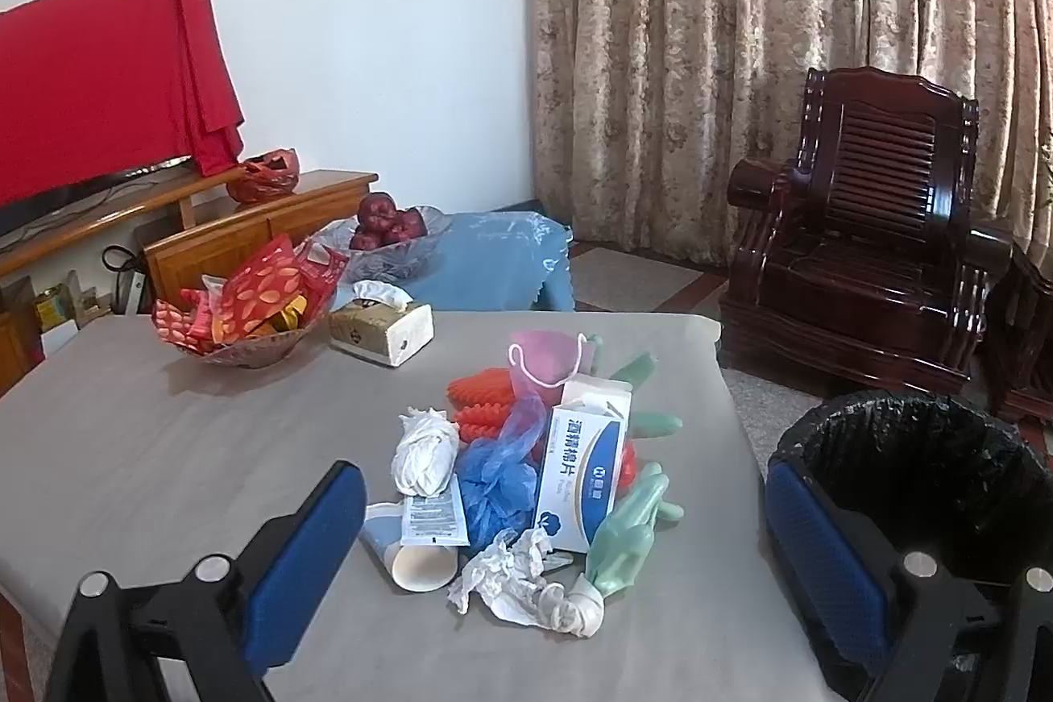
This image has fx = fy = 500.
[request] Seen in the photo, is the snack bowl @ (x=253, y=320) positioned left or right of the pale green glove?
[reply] left
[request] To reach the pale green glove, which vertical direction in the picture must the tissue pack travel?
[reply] down
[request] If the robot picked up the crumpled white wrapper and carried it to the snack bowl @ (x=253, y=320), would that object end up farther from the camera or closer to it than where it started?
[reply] farther
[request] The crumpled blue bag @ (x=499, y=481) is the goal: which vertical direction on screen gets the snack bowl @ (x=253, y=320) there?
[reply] down
